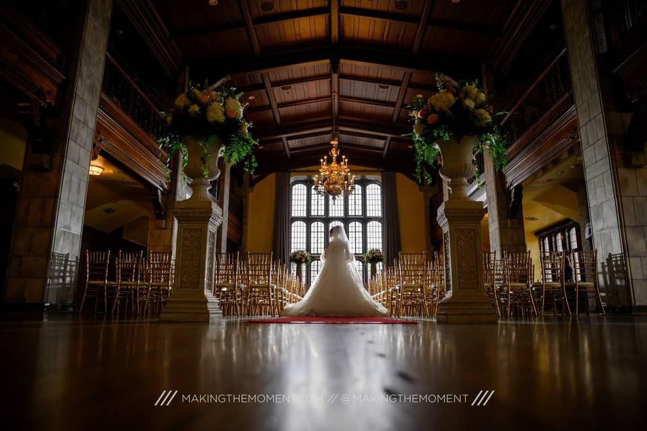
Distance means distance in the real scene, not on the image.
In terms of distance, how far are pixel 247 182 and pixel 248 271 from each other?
9.78 metres

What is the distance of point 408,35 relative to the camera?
9.44 metres

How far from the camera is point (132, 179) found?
332 inches

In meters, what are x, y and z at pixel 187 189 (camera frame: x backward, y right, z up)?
(-9.64, -3.27, 0.62)

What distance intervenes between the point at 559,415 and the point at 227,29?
9880mm

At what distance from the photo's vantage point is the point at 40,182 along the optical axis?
5.22 metres

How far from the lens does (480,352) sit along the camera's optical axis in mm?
1093

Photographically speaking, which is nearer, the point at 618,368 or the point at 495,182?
the point at 618,368

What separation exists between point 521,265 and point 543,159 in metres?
2.29

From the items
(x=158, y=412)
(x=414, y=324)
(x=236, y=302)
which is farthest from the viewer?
(x=236, y=302)

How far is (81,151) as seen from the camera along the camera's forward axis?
573 cm

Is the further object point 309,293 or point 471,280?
point 309,293

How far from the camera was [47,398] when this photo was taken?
18.2 inches

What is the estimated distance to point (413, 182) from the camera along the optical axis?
54.9ft

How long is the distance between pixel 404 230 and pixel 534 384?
15979mm

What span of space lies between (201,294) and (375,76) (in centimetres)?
924

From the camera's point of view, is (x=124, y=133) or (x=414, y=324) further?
(x=124, y=133)

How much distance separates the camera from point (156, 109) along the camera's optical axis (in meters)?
8.41

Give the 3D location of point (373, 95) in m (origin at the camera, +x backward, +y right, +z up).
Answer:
(-12.30, 1.54, 3.70)

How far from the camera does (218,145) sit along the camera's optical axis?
12.9 ft

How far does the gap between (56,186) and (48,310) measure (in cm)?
158

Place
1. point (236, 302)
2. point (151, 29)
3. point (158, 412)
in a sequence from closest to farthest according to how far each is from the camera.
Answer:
point (158, 412) < point (236, 302) < point (151, 29)

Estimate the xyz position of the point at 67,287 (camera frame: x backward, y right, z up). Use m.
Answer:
(-5.27, -3.38, -0.95)
